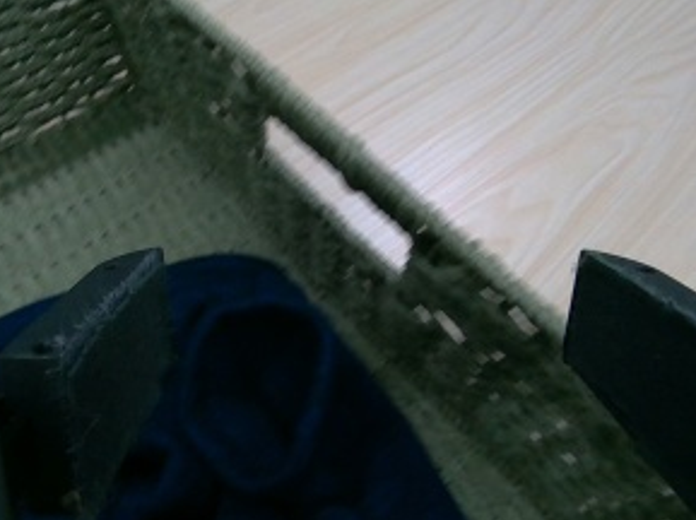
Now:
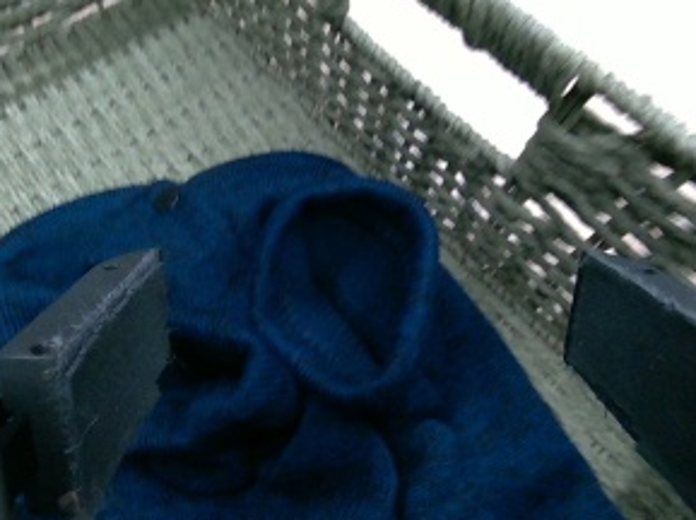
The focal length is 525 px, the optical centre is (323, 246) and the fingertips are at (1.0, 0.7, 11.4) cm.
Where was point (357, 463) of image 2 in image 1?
out of view
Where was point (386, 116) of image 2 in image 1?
[305, 227]
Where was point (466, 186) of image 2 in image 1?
[372, 290]
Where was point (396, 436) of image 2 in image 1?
out of view
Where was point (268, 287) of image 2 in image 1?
[193, 388]
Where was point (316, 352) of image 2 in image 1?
[231, 449]
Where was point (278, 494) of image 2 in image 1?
out of view
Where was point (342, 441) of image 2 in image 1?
out of view
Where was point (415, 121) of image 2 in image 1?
[325, 235]
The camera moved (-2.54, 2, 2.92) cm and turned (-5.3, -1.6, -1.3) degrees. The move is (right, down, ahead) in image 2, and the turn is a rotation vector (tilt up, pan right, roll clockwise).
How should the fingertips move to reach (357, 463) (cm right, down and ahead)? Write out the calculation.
Same point in image 1: out of view, so can't triangulate
Depth by eye: about 15.0 cm
Right of the camera = (x - centre x) * depth / focal length = (357 - 323) * 15.0 / 525 = 1.0 cm
Down from the camera = (y - centre y) * depth / focal length = (463 - 246) * 15.0 / 525 = 6.2 cm
From the fingertips = (right, down, depth) - fingertips = (1.0, 6.2, 15.0) - (1.0, 0.7, 11.4) = (0.0, 5.5, 3.6) cm
Is that point where the fingertips would close? no
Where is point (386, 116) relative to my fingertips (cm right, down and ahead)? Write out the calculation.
Same point in image 1: (305, 227)
Lens distortion: small
Without the rotation = (305, 227) rotated by (5.3, 1.6, 1.3) degrees = (321, 178)
Disparity in x = 321 - 386 = -65 px
Pixels from centre = 321 - 323 = -2 px
Depth = (focal length * move right - pixels from centre * move ahead) / disparity = (525 * (-2.54) - (-2) * 2.92) / (-65) = (-1333.5 - (-5.84)) / (-65) = -1327.66 / (-65) = 20.4 cm
Right of the camera = (x - centre x) * depth / focal length = (386 - 323) * 20.4 / 525 = 2.4 cm
Down from the camera = (y - centre y) * depth / focal length = (116 - 246) * 20.4 / 525 = -5.1 cm
From the fingertips = (right, down, depth) - fingertips = (2.4, -5.1, 20.4) - (1.0, 0.7, 11.4) = (1.4, -5.8, 9.0) cm
Is that point where the fingertips would close? no
